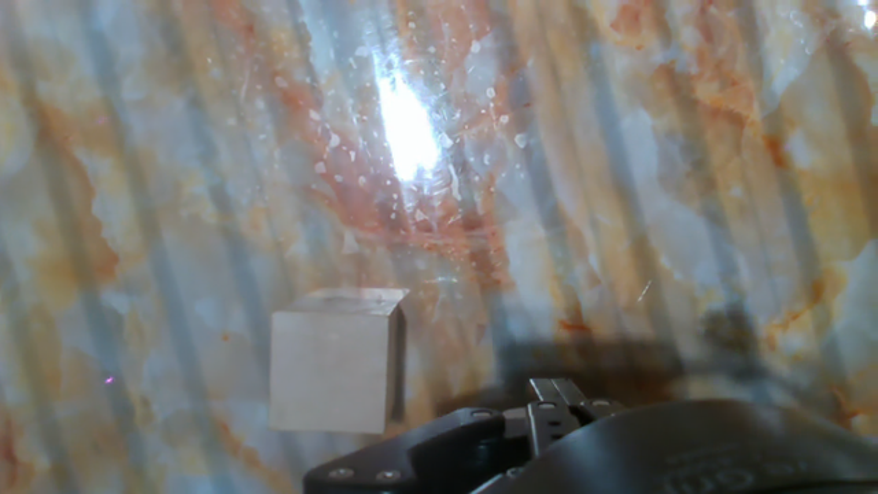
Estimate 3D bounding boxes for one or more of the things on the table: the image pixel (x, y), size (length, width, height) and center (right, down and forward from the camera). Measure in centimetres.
- white cube: [334, 364]; [6.4, 6.1, 6.1]; [-5.1, 5.8, 33.4] cm

